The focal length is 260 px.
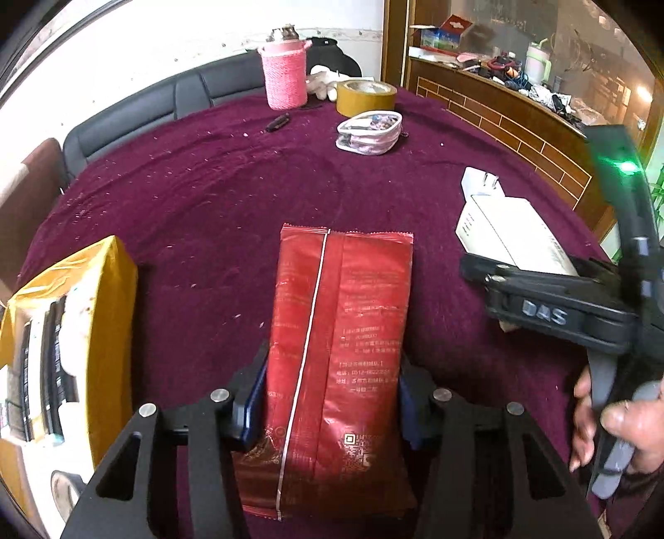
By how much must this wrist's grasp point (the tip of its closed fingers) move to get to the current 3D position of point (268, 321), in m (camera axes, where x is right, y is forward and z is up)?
(-0.040, 0.026, 0.007)

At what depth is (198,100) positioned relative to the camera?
0.939 meters

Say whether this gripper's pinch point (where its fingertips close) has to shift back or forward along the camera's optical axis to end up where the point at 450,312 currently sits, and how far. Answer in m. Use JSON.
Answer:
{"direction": "forward", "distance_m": 0.028}

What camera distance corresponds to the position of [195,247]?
19.5cm

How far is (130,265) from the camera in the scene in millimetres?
166

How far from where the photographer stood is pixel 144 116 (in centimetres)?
84.9

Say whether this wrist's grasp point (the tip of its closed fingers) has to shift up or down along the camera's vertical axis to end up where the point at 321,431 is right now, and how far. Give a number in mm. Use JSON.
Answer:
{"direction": "down", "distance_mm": 19}

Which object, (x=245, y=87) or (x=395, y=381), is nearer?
(x=395, y=381)

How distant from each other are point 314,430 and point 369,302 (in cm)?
5.8

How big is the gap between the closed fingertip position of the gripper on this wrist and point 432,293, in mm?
83

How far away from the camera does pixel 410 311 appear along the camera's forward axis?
160mm

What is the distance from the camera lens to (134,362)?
0.442ft

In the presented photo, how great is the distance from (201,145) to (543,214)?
0.497 metres

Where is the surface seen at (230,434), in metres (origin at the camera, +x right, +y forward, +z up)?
(-0.031, 0.063, -0.048)

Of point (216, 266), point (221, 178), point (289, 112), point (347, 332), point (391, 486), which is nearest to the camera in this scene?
point (391, 486)

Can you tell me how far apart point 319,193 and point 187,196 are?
148 mm

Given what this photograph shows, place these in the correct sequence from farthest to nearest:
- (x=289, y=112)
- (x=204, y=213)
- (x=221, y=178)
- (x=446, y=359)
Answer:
(x=289, y=112) > (x=221, y=178) > (x=204, y=213) > (x=446, y=359)

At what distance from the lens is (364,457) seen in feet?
0.240

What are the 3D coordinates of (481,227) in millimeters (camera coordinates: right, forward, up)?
(110, 161, 38)

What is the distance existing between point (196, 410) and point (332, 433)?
0.047m

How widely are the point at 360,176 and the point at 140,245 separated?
0.238 metres

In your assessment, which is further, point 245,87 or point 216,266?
point 245,87

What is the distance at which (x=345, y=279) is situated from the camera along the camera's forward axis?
0.118m

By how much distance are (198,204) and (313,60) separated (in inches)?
54.85

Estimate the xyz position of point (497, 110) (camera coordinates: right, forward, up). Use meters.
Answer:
(0.619, 0.645, 0.628)

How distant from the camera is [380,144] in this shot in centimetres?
27.0

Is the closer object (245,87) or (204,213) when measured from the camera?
(204,213)
